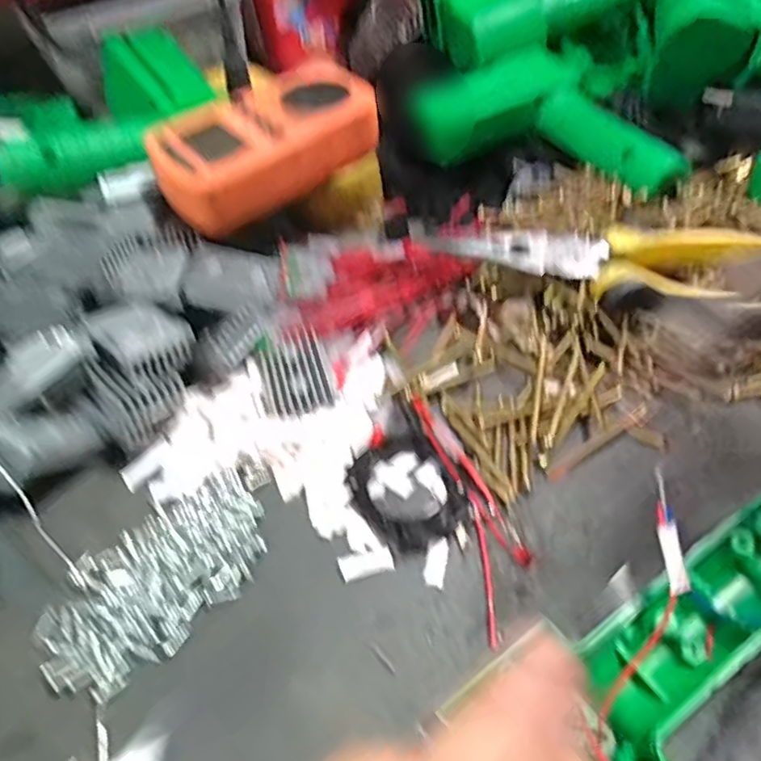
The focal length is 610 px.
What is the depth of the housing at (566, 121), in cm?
39.2
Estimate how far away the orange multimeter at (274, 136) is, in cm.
35.4
